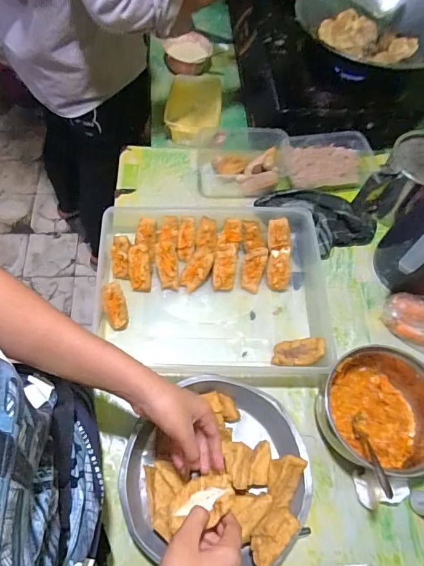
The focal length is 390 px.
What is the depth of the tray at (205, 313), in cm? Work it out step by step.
Edges: (93, 316), (329, 315)
Physical size: about 38.8 cm
Apparent size = sqrt((329 - 93)^2 + (316 - 315)^2) = 236 px
Distance = focal length * physical size / apparent size = 390 * 38.8 / 236 = 64.1 cm
